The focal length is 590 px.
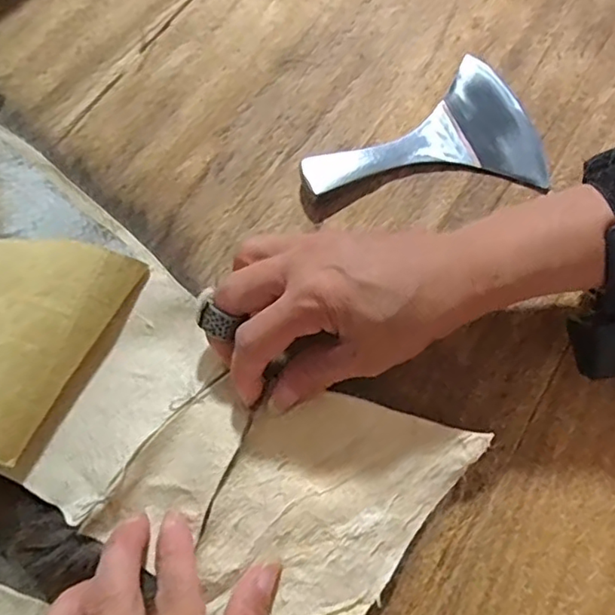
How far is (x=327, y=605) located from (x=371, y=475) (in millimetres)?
57

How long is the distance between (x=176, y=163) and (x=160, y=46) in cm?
9.0

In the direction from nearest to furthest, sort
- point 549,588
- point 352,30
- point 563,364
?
point 549,588
point 563,364
point 352,30

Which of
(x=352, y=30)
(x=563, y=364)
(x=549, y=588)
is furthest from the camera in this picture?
(x=352, y=30)

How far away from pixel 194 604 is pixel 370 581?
76mm

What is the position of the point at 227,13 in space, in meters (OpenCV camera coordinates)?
(-0.051, -0.192, 0.380)

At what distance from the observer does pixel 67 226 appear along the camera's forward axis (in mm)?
319

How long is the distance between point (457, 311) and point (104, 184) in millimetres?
217

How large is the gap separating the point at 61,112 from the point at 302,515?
0.28m

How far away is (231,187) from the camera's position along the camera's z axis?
338 millimetres

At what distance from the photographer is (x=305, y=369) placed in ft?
0.90

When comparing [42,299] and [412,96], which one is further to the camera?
[412,96]

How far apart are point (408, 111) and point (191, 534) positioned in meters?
0.26

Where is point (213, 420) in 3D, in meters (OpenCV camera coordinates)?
(-0.044, 0.053, 0.285)

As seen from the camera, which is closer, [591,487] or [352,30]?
[591,487]

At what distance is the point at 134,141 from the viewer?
35.4cm

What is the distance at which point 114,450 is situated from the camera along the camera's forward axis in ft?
0.92

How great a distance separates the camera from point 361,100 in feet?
1.15

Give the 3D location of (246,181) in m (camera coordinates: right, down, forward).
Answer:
(-0.034, -0.073, 0.338)

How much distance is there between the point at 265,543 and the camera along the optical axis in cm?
27.1

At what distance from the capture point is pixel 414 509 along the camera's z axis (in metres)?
0.27

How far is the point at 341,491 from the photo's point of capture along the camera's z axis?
0.902 feet
